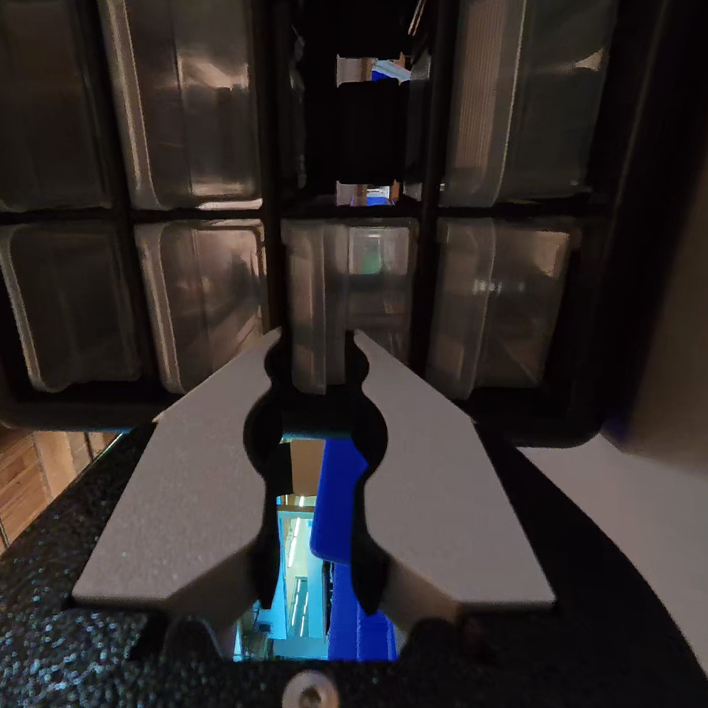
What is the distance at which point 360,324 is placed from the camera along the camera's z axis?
14.8cm

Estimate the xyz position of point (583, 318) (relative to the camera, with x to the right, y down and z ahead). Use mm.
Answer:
(64, -9, 140)

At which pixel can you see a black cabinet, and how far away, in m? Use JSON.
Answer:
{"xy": [315, 415], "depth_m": 0.149}

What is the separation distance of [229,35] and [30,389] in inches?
4.96

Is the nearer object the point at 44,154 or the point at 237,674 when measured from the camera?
the point at 237,674

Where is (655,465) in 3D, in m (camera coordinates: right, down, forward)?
(0.083, 0.032, 0.137)

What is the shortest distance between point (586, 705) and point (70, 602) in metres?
0.066

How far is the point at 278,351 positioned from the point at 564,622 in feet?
0.277

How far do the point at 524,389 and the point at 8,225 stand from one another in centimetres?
16.7

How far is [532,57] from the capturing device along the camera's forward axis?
0.401 feet

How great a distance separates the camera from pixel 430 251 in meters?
0.141

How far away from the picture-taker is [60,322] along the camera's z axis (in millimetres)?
145

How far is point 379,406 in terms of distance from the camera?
10.0 centimetres

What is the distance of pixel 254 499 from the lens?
7.6 centimetres

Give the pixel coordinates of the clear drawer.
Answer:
[345, 284]

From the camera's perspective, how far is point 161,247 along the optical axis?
137mm

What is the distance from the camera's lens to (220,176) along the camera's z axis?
0.135 meters
